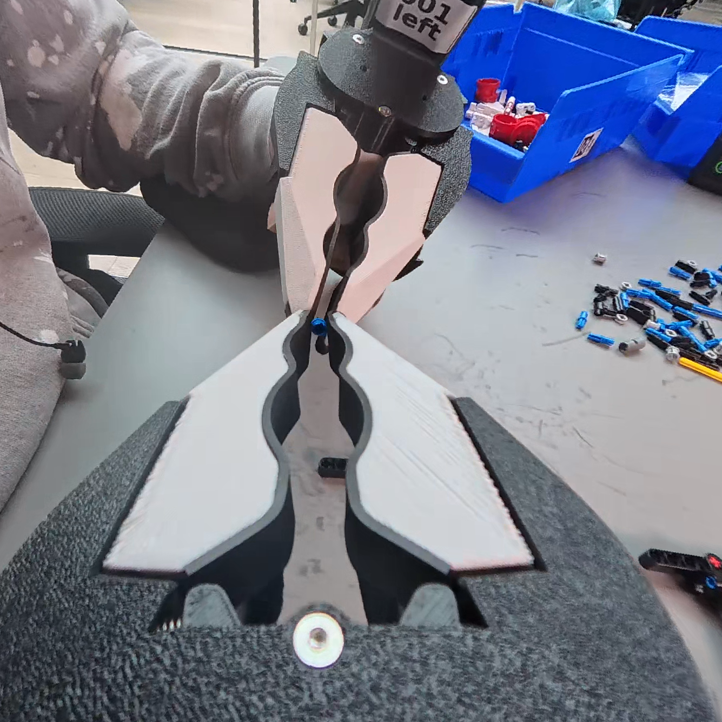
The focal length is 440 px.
Is the surface at (170, 46) farther from the camera than the surface at (318, 665), or is it the other way around?
surface at (170, 46)

Less than 4 inches between the lens and the surface at (289, 461)? True or false?
False.

Is the surface at (335, 612) or is the surface at (540, 366) the farther one from the camera?
surface at (540, 366)

Which is the more distant of the surface at (265, 161) and the surface at (342, 244)?
surface at (265, 161)

Determine the distance from the surface at (540, 366) to the surface at (265, 161). Answer in inches. No need to be exact.
9

